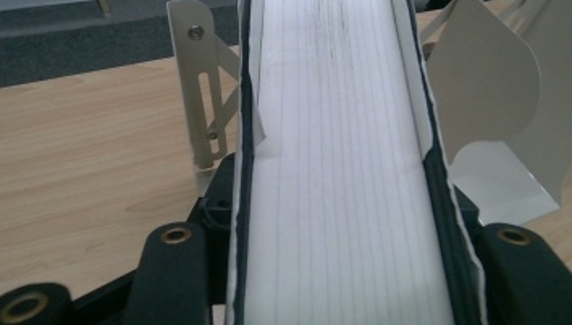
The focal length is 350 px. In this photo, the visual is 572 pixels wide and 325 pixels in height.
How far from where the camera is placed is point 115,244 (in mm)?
288

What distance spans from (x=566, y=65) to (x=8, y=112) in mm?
519

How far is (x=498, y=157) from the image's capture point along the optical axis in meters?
0.357

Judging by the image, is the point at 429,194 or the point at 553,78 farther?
the point at 553,78

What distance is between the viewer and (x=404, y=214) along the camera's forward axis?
0.247ft

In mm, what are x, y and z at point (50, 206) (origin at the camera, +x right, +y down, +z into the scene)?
(-204, 38, 301)

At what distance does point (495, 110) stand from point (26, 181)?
1.291 feet

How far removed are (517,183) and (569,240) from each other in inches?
2.48

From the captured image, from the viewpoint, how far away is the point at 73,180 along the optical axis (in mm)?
316

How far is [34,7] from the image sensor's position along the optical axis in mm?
1309

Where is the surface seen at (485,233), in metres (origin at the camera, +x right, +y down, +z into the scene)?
(0.040, 0.014, 0.071)

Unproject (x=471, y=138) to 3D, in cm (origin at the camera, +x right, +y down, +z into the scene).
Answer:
(15.0, -2.0, 28.4)

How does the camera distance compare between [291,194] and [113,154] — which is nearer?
[291,194]

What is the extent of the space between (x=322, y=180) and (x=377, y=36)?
4.5 centimetres

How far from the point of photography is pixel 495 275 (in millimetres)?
64

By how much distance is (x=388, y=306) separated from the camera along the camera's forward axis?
6.7cm

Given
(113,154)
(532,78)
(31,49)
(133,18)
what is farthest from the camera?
(133,18)

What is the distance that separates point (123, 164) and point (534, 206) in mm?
389

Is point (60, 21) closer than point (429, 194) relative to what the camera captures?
No

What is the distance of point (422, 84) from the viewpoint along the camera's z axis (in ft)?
0.285

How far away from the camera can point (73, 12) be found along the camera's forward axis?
1373mm

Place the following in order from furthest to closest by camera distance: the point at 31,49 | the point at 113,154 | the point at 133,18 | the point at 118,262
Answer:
the point at 133,18, the point at 31,49, the point at 113,154, the point at 118,262
